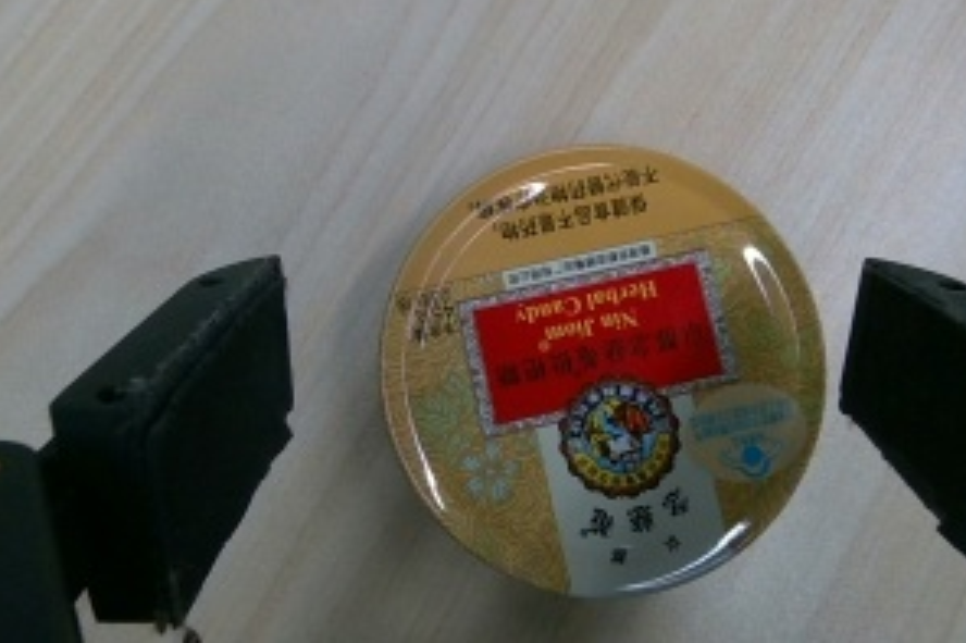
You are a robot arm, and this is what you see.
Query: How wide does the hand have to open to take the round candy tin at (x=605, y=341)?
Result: About 6.9 cm
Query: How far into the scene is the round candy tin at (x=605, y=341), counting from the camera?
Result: About 11.1 cm
